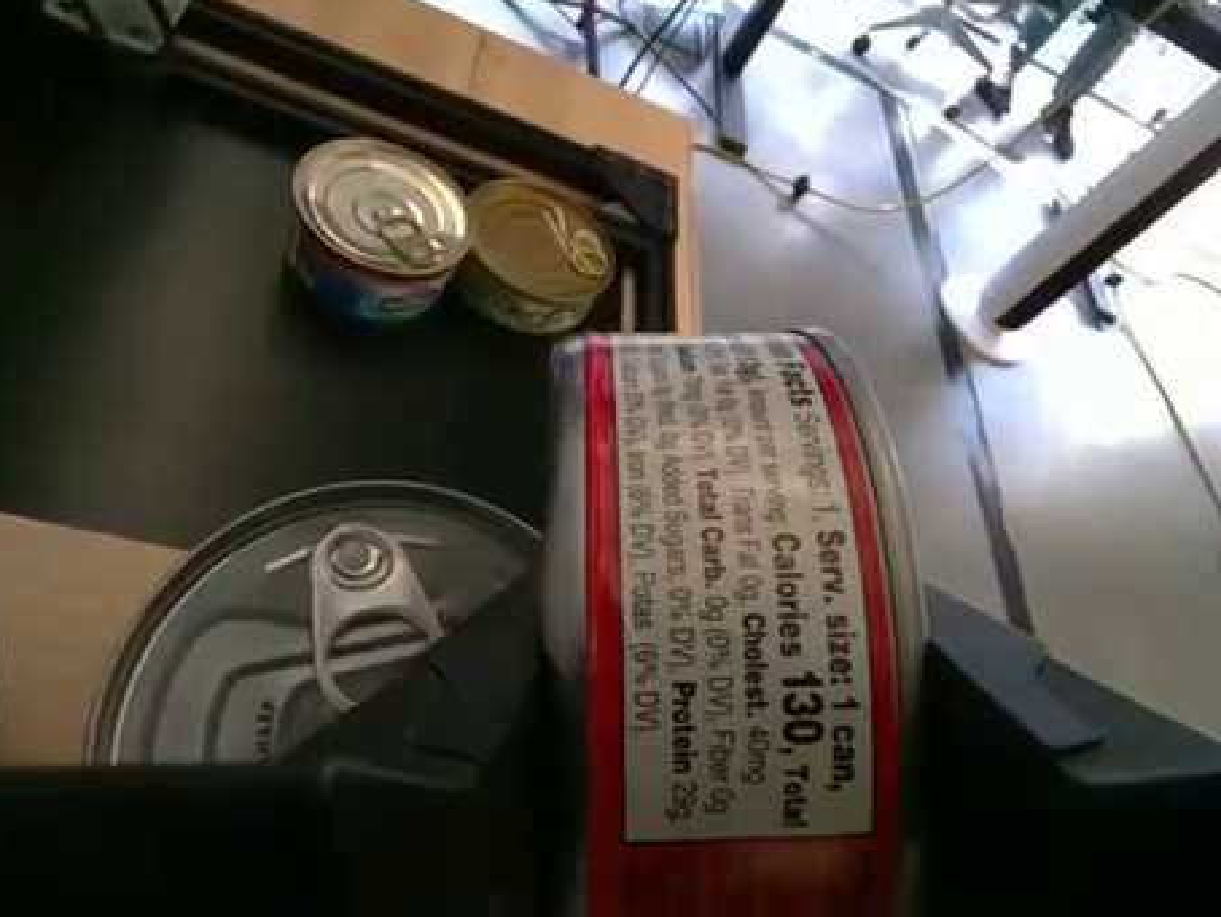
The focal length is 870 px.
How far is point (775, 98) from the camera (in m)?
2.542
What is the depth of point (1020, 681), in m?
0.070
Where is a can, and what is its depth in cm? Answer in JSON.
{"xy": [730, 579], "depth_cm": 7.8}
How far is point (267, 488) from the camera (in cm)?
36.2
